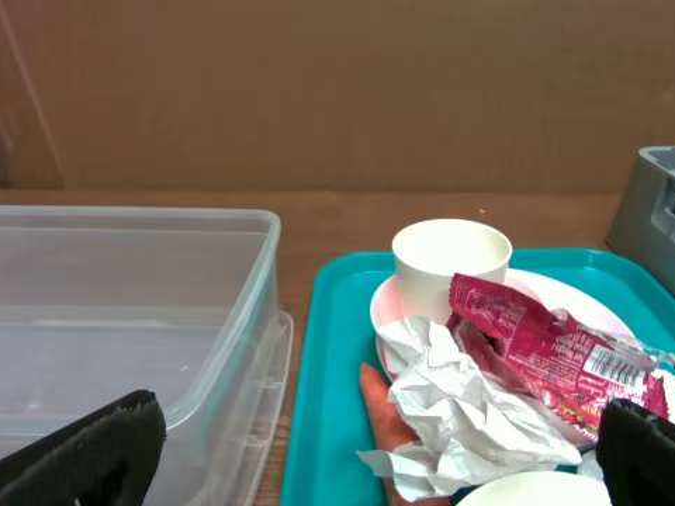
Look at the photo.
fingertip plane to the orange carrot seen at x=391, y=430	12cm
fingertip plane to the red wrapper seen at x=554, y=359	13cm
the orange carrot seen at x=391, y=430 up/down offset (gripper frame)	down by 13cm
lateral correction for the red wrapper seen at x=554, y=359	right
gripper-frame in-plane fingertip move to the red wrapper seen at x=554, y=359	right by 10cm; down by 9cm
